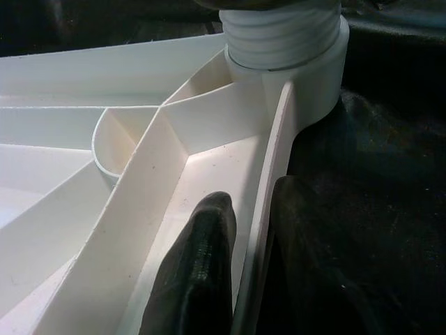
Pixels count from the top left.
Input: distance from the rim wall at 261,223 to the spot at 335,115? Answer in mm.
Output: 82 millimetres
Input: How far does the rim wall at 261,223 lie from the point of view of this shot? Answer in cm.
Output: 8.2 centimetres
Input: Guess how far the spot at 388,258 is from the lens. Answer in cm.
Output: 9.6 centimetres
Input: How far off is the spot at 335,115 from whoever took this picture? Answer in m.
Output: 0.137 metres
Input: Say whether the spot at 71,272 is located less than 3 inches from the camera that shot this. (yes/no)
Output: No
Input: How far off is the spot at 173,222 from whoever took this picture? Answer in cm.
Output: 14.2 centimetres
